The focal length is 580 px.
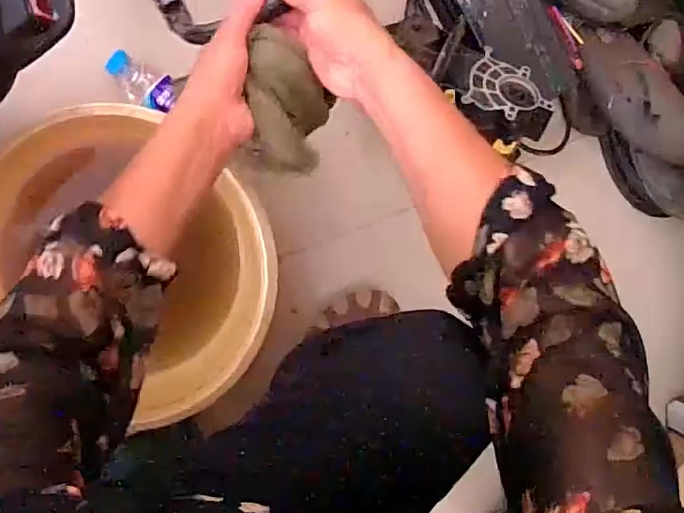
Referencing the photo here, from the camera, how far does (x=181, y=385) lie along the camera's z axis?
61.6cm

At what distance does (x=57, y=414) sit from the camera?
31.1 cm

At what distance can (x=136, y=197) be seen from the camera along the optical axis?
1.254 ft

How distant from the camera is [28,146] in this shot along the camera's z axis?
599 millimetres

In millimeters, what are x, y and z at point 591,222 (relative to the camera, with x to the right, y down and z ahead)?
(451, -43, 970)

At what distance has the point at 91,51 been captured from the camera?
0.665 meters

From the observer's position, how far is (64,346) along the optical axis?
1.127ft

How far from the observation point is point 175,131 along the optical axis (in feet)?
1.308

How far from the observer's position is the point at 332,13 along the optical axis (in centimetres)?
39.0

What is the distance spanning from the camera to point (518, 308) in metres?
0.323
